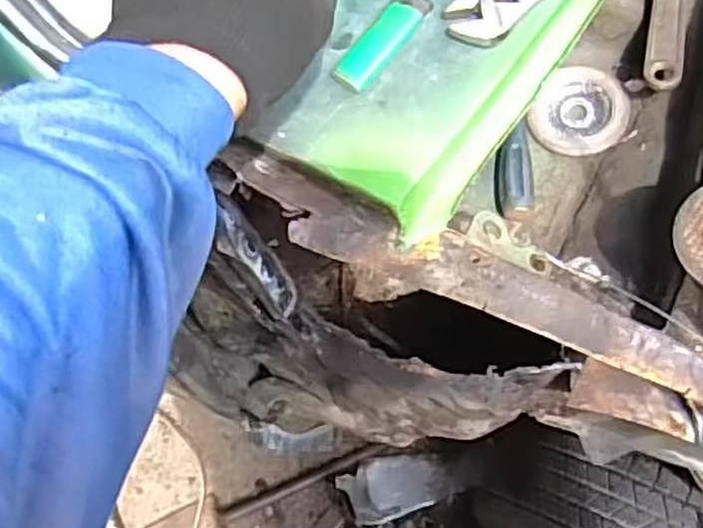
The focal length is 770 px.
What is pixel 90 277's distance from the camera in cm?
28.0

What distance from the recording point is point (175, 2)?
333mm

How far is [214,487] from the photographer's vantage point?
1440 mm

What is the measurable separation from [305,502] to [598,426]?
885 mm

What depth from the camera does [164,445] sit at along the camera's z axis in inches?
58.84

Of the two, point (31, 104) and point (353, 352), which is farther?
point (353, 352)

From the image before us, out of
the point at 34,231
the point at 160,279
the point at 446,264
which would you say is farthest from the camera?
the point at 446,264

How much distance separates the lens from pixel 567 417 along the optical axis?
0.631 meters

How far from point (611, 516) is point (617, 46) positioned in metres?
0.485

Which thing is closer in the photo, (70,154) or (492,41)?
(70,154)

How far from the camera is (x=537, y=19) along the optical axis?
19.98 inches

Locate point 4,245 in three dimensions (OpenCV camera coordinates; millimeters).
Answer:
(-110, -6, 266)

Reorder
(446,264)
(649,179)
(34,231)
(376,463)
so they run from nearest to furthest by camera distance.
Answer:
(34,231) → (446,264) → (649,179) → (376,463)

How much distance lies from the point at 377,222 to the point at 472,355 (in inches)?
22.77

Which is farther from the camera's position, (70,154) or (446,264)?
(446,264)

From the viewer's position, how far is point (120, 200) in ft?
0.946

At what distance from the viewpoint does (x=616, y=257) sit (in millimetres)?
554

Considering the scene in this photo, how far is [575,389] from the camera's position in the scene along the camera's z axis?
51.4cm

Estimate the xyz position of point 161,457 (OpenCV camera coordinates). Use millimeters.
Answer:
(-345, 358, 1489)

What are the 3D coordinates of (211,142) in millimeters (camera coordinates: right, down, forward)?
(-55, -50, 326)

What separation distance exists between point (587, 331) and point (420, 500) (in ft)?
3.297

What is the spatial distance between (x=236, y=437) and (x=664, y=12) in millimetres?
1120
